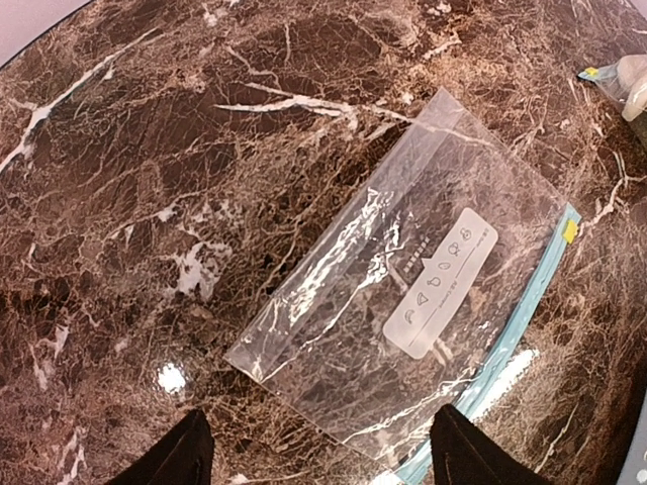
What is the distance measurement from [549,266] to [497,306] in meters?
0.046

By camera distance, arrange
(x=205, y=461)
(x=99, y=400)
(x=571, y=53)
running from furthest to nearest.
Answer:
(x=571, y=53) → (x=99, y=400) → (x=205, y=461)

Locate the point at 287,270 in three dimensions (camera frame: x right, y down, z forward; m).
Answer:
(-0.014, 0.013, 0.171)

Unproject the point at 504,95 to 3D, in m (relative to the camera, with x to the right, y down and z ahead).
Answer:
(0.135, -0.105, 0.206)

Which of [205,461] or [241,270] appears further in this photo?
[241,270]

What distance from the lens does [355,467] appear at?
0.156 meters

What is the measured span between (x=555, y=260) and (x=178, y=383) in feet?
0.751

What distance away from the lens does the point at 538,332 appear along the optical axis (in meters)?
0.178

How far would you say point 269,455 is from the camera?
0.504 feet

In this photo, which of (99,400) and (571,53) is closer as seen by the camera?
(99,400)

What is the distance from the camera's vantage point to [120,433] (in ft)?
0.483

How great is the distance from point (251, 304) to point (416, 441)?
11.5 centimetres

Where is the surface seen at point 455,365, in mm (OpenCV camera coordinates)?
(76, 66, 170)

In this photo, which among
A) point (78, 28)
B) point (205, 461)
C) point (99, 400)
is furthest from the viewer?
point (78, 28)

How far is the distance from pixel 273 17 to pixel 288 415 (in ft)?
0.794

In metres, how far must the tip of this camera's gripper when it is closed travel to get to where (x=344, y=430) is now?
0.080

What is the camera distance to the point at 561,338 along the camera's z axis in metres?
0.178

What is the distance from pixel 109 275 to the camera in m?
0.162

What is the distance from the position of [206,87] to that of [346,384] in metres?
0.183

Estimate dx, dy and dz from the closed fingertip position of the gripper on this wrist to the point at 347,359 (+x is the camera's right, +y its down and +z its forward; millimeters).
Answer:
(14, 3, 74)

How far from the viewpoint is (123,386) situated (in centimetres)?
15.3

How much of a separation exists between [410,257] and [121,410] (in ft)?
0.577

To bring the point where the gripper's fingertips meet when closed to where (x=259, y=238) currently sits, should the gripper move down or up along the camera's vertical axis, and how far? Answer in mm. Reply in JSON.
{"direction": "up", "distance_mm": 57}

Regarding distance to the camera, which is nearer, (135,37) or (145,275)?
(145,275)

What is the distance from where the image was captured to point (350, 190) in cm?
18.1

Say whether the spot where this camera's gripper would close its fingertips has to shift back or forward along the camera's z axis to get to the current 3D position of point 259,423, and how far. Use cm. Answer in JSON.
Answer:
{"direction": "forward", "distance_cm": 6.4}

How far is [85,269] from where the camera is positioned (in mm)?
161
